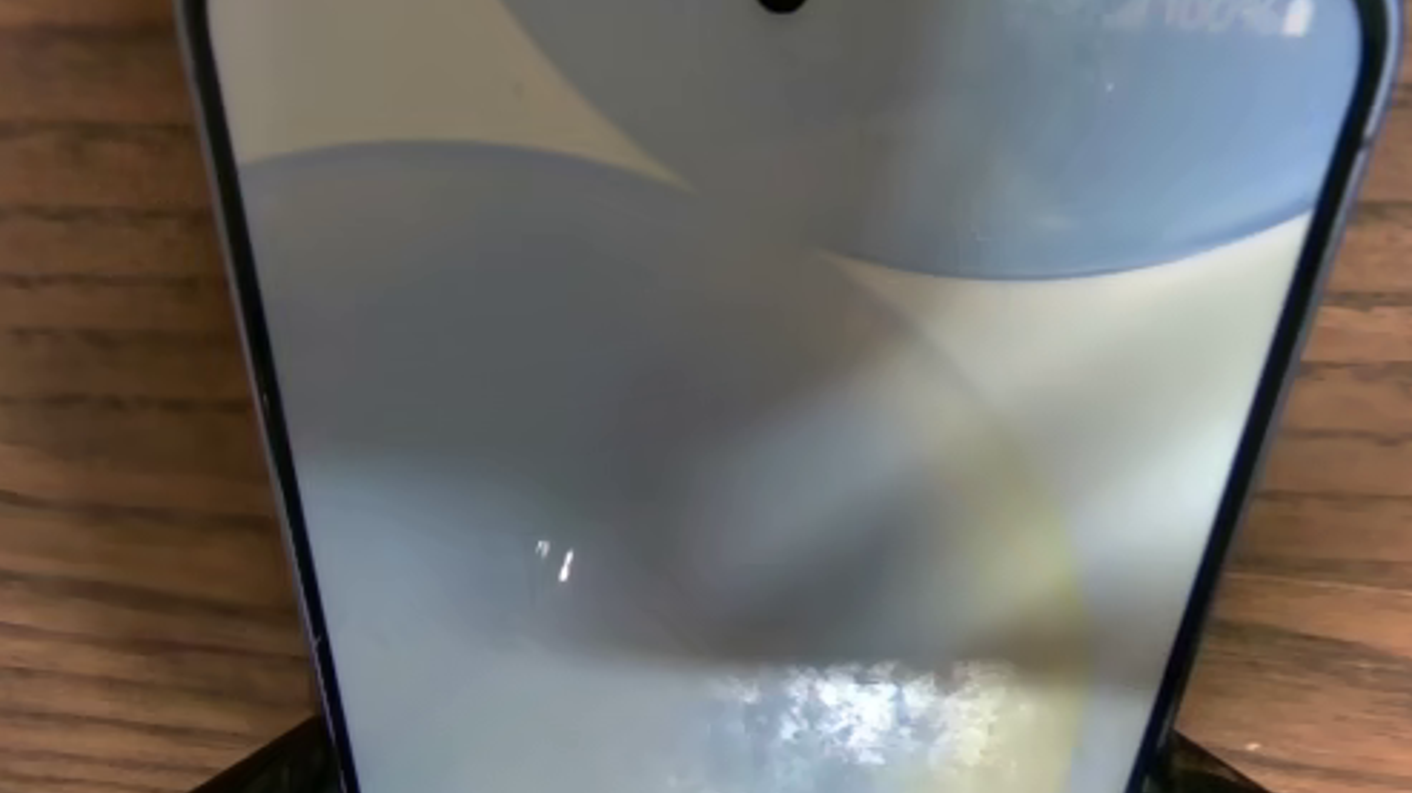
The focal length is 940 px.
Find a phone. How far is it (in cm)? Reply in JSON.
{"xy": [780, 239], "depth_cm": 6.1}
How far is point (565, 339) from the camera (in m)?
0.065
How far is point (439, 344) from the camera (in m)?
0.066
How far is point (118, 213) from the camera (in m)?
0.072
